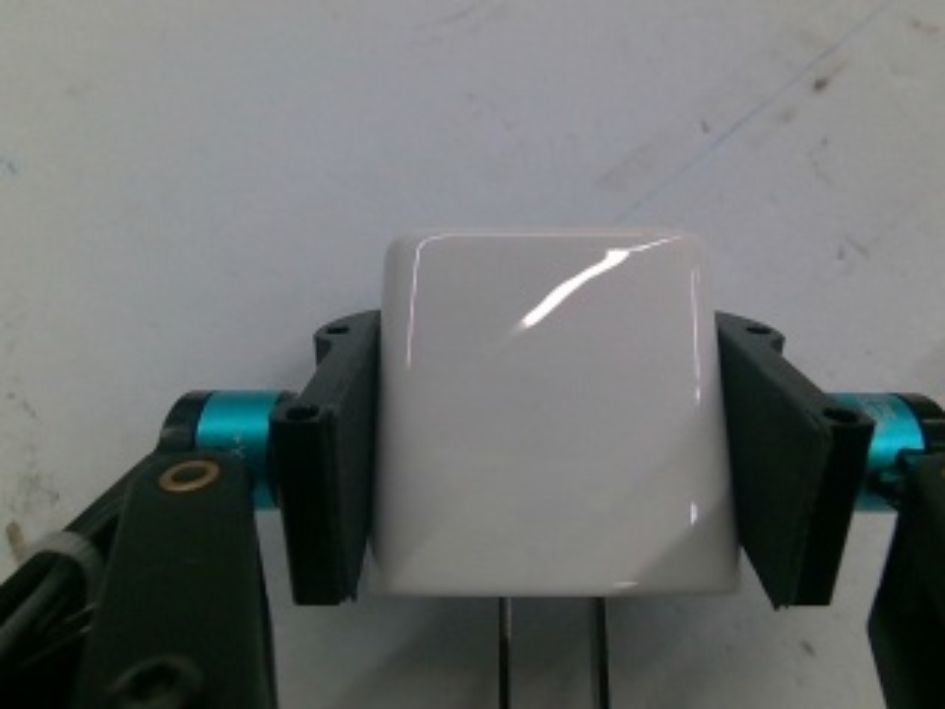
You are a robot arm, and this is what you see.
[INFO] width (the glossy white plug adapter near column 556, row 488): 4 centimeters
